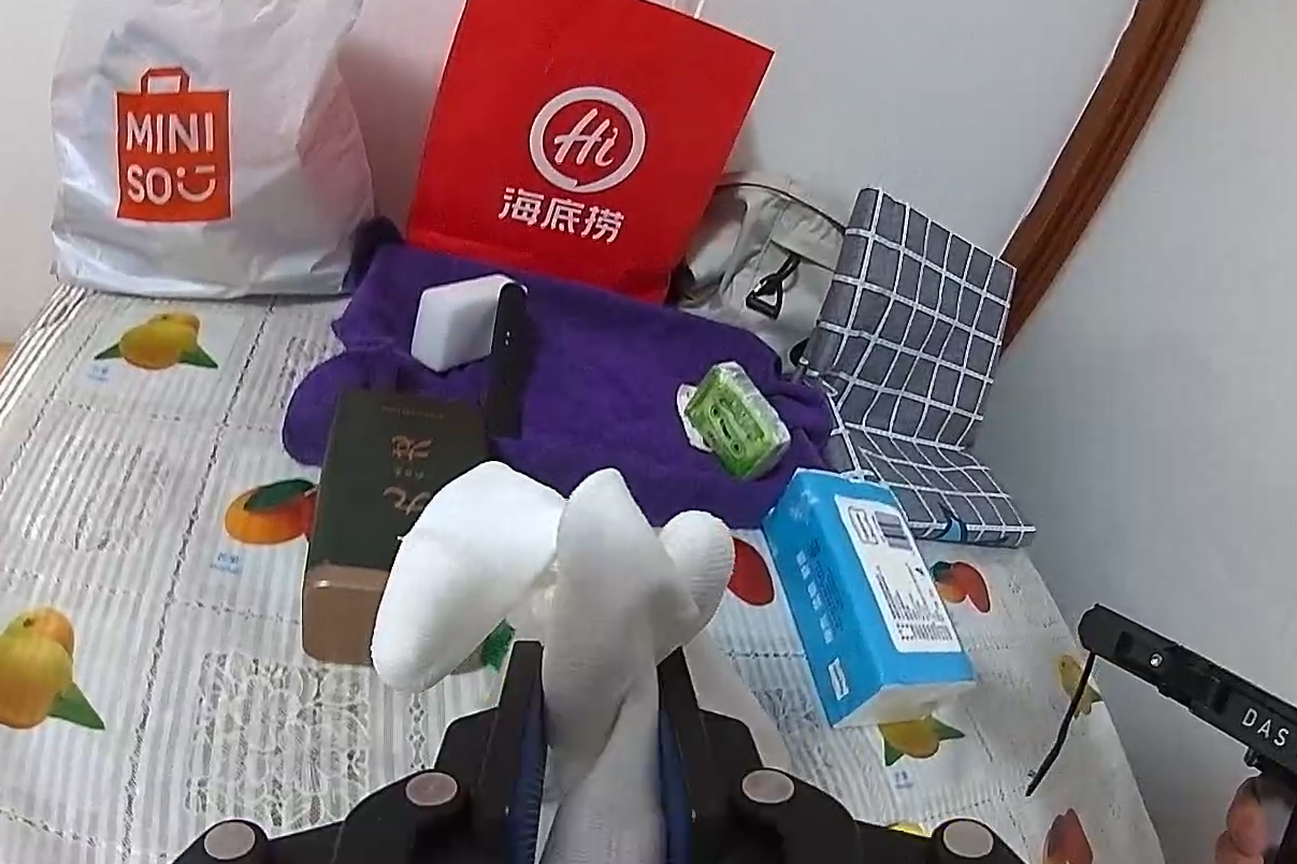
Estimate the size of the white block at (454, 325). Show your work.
True span ≈ 6.4 cm
Endpoints: (441, 371), (469, 279)
Span in the image = √((469 - 441)² + (371 - 279)²) = 96 px
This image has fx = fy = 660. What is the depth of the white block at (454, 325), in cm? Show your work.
Depth = focal length × true span / span in the image = 660 × 6.4 / 96 = 44.0 cm
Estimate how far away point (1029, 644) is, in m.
0.479
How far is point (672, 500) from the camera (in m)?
0.403
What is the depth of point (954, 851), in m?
0.060
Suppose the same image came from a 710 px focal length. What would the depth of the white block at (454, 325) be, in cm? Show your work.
Depth = focal length × true span / span in the image = 710 × 6.4 / 96 = 47.3 cm
